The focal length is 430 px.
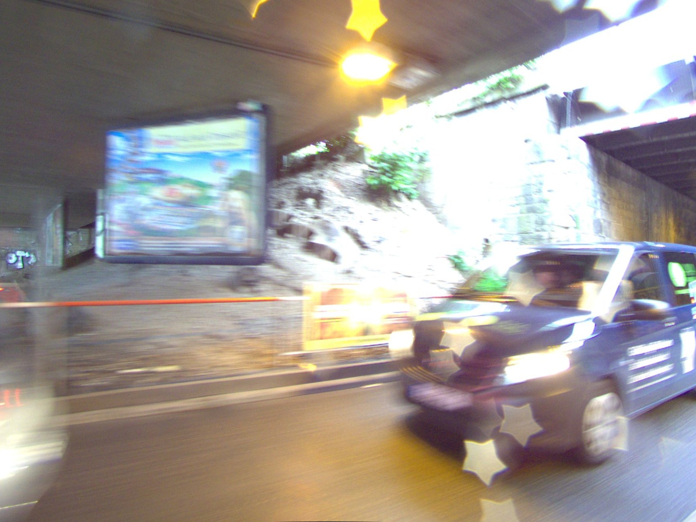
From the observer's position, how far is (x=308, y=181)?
13.1m

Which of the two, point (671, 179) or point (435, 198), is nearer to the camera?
point (435, 198)

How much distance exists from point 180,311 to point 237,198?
90.5 inches

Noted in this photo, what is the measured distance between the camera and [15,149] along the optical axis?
11654 mm

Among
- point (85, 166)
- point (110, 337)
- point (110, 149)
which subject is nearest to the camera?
point (110, 337)

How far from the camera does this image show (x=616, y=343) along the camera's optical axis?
3761 mm

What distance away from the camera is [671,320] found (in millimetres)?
4408

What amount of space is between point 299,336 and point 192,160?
421 cm

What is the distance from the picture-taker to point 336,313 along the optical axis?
237 inches

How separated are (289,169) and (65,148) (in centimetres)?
762

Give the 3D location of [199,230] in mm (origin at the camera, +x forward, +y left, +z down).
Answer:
(8285, 2929, -569)

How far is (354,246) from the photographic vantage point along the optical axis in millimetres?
10123

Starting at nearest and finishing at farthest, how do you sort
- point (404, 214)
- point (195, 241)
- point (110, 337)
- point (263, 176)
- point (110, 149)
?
point (110, 337) → point (263, 176) → point (195, 241) → point (110, 149) → point (404, 214)

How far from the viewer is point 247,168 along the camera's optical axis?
794 centimetres

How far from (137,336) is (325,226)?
5472mm

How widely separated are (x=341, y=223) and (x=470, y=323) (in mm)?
7308

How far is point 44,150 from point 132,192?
5.31 m

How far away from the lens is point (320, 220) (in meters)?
10.9

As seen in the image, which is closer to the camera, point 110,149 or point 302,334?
point 302,334

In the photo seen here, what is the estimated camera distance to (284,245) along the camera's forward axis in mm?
10004

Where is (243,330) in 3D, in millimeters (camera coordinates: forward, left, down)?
(6647, 1643, 1051)

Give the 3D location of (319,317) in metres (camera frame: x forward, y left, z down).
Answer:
(5.84, 0.39, 0.75)

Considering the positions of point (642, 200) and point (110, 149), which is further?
point (642, 200)
